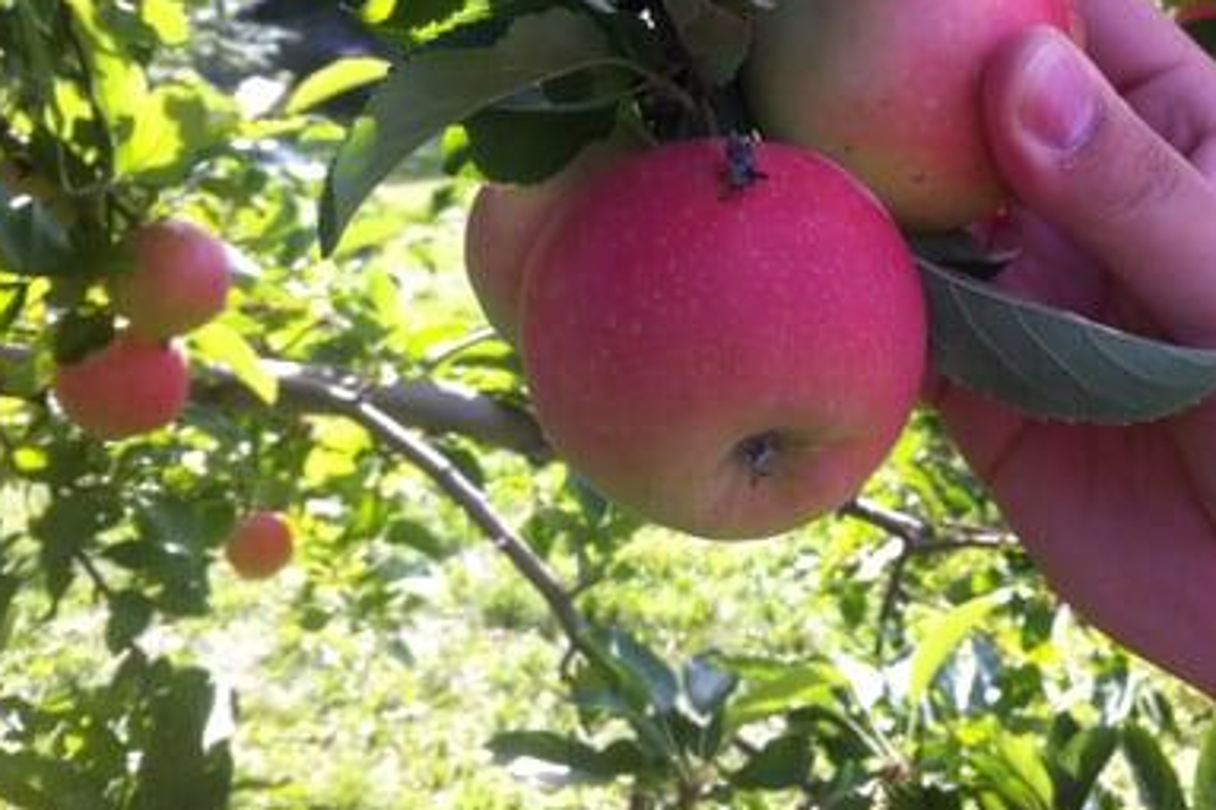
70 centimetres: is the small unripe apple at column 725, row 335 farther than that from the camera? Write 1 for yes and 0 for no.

0

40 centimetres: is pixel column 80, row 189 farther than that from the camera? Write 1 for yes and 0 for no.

1

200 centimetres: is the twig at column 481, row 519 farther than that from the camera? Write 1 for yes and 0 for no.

0

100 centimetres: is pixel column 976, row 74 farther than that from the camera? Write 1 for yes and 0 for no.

0

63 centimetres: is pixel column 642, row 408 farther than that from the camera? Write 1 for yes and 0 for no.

0

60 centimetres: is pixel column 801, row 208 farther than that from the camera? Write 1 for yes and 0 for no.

0

